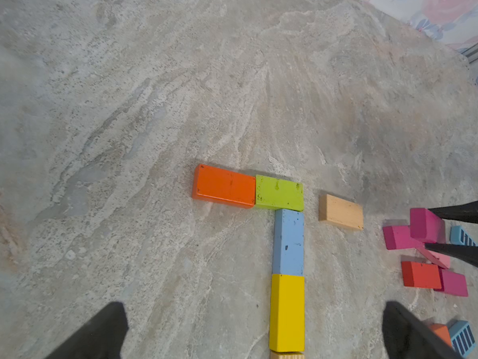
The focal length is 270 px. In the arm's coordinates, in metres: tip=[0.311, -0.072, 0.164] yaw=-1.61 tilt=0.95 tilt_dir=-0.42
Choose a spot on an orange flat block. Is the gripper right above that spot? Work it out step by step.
Orange flat block: pixel (224, 185)
Spot straight below the gripper: (168, 292)
Error right in the picture ≈ 0.039 m
Error up in the picture ≈ 0.087 m
Picture right, in the arm's axes = (cos(yaw), sin(yaw)) = (cos(-1.61), sin(-1.61)) = (-0.039, -0.999)
Picture up, in the arm's axes = (-sin(yaw), cos(yaw)) = (0.999, -0.039)
Move = error right * picture right + error up * picture up = 0.039 * (-0.039, -0.999) + 0.087 * (0.999, -0.039) = (0.085, -0.042) m
New position = tip + move = (0.311, -0.072) + (0.085, -0.042) = (0.396, -0.114) m
Length of the move = sqrt(0.085^2 + (-0.042)^2) = 0.095 m
Lined up (within 0.02 m)? 0.095 >= 0.02, so no
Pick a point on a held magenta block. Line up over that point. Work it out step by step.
Held magenta block: pixel (424, 224)
Spot straight below the gripper: (168, 292)
Error right in the picture ≈ 0.229 m
Error up in the picture ≈ 0.056 m
Picture right, in the arm's axes = (cos(yaw), sin(yaw)) = (cos(-1.61), sin(-1.61)) = (-0.039, -0.999)
Picture up, in the arm's axes = (-sin(yaw), cos(yaw)) = (0.999, -0.039)
Move = error right * picture right + error up * picture up = 0.229 * (-0.039, -0.999) + 0.056 * (0.999, -0.039) = (0.047, -0.231) m
New position = tip + move = (0.311, -0.072) + (0.047, -0.231) = (0.358, -0.303) m
Length of the move = sqrt(0.047^2 + (-0.231)^2) = 0.236 m
Lined up before moving (within 0.02 m)? 0.236 >= 0.02, so no
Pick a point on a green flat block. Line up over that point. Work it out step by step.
Green flat block: pixel (279, 194)
Spot straight below the gripper: (168, 292)
Error right in the picture ≈ 0.101 m
Error up in the picture ≈ 0.086 m
Picture right, in the arm's axes = (cos(yaw), sin(yaw)) = (cos(-1.61), sin(-1.61)) = (-0.039, -0.999)
Picture up, in the arm's axes = (-sin(yaw), cos(yaw)) = (0.999, -0.039)
Move = error right * picture right + error up * picture up = 0.101 * (-0.039, -0.999) + 0.086 * (0.999, -0.039) = (0.082, -0.104) m
New position = tip + move = (0.311, -0.072) + (0.082, -0.104) = (0.393, -0.176) m
Length of the move = sqrt(0.082^2 + (-0.104)^2) = 0.132 m
Lined up before moving (within 0.02 m)? 0.132 >= 0.02, so no
